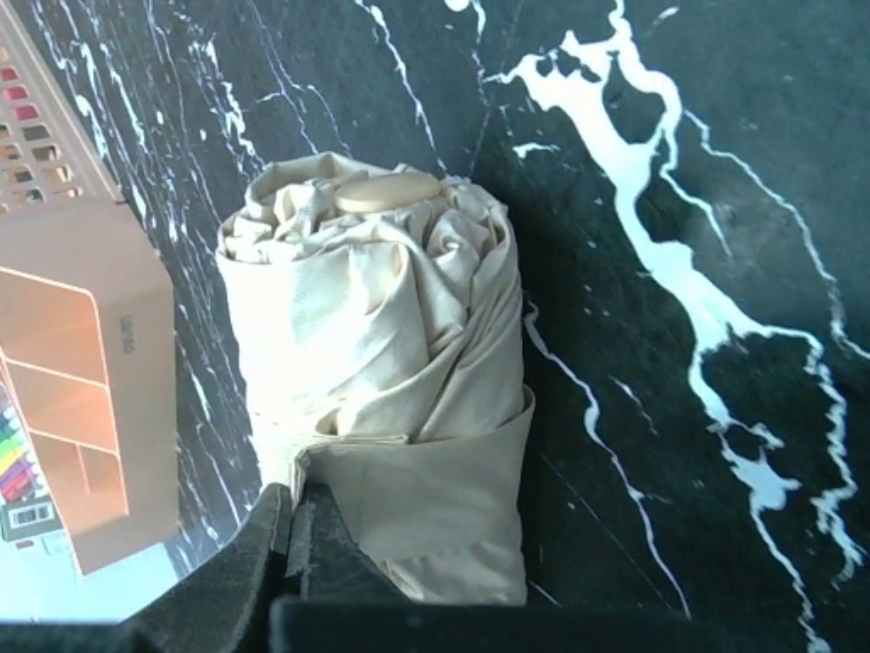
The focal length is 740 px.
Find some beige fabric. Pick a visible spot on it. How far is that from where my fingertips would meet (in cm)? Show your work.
Where the fingertips would meet: at (294, 500), depth ≈ 14.9 cm
Beige fabric: at (375, 295), depth ≈ 13.4 cm
Forward = object depth - fingertip depth = 13.4 - 14.9 = -1.5 cm
Right of the fingertips ≈ 1.5 cm
Down from the fingertips ≈ -3.9 cm
Straight-line distance = √(forward² + right² + down²) = √((-1.5)² + 1.5² + (-3.9)²) = 4.4 cm
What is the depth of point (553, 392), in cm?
16.0
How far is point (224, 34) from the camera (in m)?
0.236
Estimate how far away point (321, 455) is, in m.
0.146
